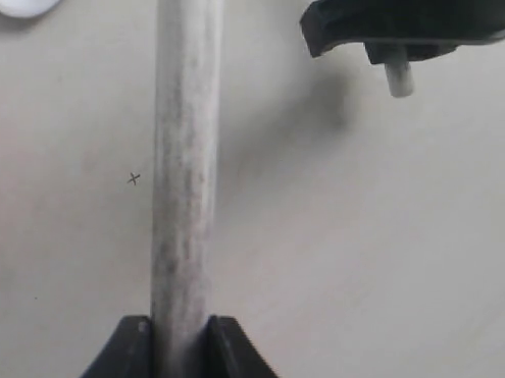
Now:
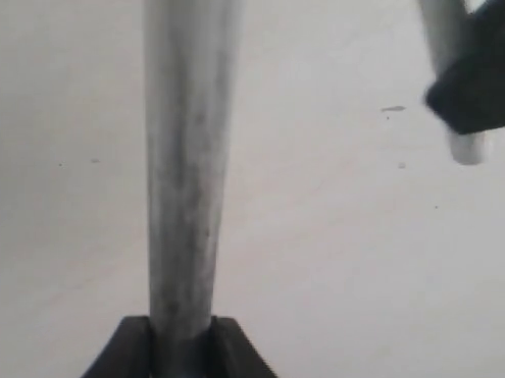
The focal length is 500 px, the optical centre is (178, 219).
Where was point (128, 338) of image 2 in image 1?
on the gripper
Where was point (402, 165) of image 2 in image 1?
hidden
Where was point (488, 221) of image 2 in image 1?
[315, 371]
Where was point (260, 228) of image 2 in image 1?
out of view
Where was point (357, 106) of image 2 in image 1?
hidden
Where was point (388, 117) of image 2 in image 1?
hidden
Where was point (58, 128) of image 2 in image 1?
out of view
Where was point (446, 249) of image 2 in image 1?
out of view
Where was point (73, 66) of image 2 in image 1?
out of view
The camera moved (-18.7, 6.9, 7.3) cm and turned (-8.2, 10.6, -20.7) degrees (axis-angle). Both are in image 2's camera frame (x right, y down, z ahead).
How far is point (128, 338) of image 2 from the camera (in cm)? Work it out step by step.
Match in image 1: it moves with the camera, so can't triangulate
Depth by eye ≈ 10.2 cm
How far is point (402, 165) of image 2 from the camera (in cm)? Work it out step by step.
Match in image 1: hidden, so can't triangulate
Depth by eye ≈ 28.2 cm
